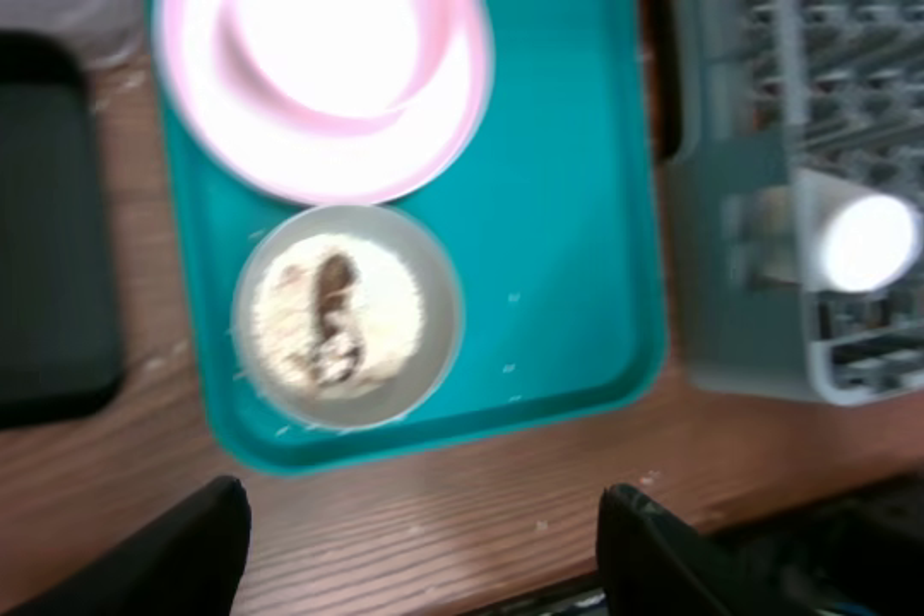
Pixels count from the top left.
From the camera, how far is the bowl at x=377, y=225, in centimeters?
31.5 centimeters.

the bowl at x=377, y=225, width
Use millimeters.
123 millimeters.

